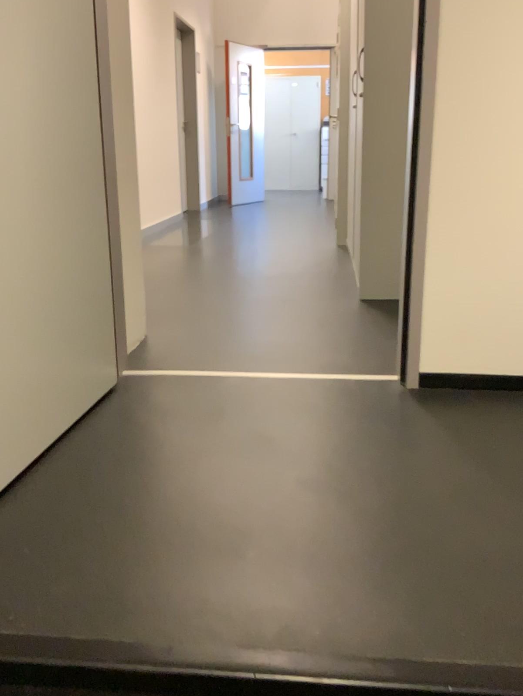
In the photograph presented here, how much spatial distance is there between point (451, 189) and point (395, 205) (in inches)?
52.2

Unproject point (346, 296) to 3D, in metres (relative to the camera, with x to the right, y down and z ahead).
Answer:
(0.42, -0.26, 3.45)

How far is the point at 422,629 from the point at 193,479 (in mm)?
646

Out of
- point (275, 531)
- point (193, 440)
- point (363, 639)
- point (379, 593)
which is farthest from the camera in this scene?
point (193, 440)

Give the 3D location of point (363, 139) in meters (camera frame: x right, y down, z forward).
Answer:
(0.49, -1.00, 3.32)

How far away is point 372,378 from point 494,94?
911 mm

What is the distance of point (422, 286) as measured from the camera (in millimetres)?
2070

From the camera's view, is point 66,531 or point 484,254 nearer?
point 66,531

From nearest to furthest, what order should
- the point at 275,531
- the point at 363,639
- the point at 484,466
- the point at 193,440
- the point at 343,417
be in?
the point at 363,639 < the point at 275,531 < the point at 484,466 < the point at 193,440 < the point at 343,417

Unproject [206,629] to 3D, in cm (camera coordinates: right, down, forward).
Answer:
(-8, 43, 109)

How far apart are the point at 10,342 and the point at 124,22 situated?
1.45 metres

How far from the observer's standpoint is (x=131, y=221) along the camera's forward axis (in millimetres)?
2500

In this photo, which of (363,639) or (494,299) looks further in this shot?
(494,299)

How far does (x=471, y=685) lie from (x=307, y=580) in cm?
31

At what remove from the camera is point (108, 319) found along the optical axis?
2.15 metres

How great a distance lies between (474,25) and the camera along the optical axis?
1862mm

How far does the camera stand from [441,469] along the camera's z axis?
1.61 metres

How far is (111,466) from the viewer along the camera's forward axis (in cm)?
164

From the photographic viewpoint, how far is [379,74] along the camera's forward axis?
10.6 feet

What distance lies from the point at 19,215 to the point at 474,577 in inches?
45.8

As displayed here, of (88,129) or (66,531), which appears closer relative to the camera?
(66,531)

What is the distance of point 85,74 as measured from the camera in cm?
188

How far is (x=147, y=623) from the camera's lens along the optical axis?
1.11 m
